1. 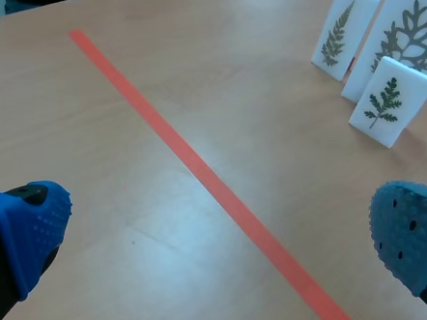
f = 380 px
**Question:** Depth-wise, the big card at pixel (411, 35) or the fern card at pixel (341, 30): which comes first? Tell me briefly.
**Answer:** The big card is in front.

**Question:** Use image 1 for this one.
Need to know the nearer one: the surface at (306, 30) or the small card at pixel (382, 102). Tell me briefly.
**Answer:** The small card at pixel (382, 102).

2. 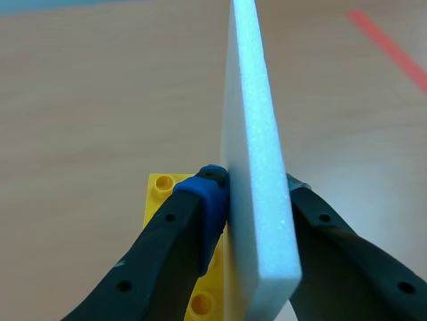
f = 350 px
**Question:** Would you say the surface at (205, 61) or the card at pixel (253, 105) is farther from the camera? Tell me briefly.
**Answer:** The surface at (205, 61) is deeper.

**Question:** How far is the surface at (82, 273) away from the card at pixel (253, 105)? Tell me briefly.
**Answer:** 15.6 cm

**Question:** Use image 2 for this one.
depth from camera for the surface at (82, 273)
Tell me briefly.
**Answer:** 19.8 cm or so.

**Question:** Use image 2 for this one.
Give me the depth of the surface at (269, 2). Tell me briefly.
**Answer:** Roughly 42.6 cm.

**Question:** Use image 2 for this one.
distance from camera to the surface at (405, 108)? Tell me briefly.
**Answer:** The depth is 29.3 cm.

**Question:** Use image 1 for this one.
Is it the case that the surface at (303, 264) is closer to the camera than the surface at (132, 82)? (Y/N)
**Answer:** Y.

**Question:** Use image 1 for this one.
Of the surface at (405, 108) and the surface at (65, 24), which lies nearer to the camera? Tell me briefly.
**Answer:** The surface at (405, 108) is closer to the camera.

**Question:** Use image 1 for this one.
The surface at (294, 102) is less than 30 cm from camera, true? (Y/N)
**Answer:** N.

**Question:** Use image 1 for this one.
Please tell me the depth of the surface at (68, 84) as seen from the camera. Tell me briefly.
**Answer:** I'd estimate 46.7 cm.

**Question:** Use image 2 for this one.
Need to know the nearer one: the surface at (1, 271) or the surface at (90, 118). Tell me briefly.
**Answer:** The surface at (1, 271), by the look of it.

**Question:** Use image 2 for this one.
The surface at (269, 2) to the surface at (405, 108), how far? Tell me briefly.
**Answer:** Roughly 22.0 cm in a straight line.

